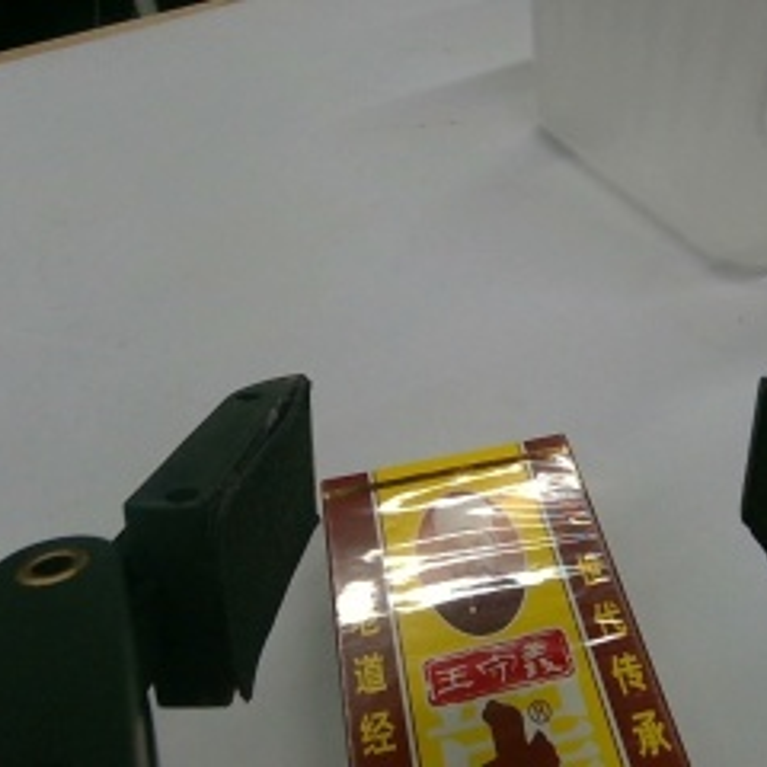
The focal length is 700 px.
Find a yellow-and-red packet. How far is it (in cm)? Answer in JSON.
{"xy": [500, 679], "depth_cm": 13.0}
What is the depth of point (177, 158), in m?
0.29
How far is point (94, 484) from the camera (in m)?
0.19
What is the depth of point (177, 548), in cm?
7.0
